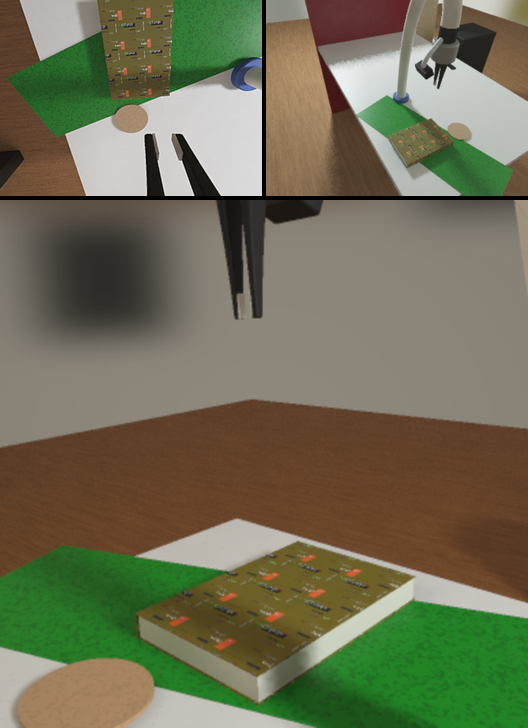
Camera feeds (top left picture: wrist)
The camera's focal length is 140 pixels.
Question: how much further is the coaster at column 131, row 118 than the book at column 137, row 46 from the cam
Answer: approx. 10.8 cm

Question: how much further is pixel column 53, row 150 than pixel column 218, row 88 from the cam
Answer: approx. 104.1 cm

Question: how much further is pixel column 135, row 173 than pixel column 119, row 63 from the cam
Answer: approx. 20.6 cm

